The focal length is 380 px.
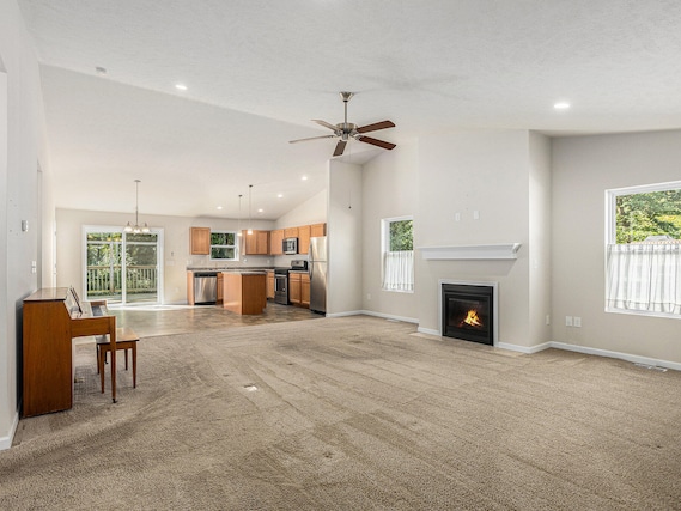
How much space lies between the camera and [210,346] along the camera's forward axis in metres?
5.19

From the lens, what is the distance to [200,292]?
391 inches

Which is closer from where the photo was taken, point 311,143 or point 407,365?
point 407,365

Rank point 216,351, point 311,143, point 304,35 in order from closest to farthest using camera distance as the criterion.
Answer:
point 304,35 < point 216,351 < point 311,143

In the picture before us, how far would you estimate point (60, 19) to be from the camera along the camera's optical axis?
2.99 metres

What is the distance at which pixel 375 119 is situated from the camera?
514cm

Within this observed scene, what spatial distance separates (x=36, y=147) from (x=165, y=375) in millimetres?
2677

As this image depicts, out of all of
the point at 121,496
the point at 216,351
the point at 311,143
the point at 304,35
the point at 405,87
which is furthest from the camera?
the point at 311,143

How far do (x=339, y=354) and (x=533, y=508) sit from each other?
3047mm

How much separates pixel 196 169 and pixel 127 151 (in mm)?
1345

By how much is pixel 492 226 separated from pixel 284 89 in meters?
3.34

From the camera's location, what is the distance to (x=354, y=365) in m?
4.34

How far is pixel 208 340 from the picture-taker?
5.57 meters

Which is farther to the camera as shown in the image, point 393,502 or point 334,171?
point 334,171

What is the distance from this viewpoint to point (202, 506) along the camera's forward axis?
1.85m

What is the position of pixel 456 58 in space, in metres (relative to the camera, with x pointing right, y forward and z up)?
(0.95, 3.17, 1.63)

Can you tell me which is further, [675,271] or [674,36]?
[675,271]

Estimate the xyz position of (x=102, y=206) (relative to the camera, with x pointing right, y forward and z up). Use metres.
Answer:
(-5.77, 8.89, 1.19)

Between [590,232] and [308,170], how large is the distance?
525 cm

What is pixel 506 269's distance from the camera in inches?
207

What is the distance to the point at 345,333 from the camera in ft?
20.3

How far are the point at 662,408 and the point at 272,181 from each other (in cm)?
732

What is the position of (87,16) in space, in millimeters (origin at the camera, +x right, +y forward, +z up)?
(-1995, 2895, 1889)
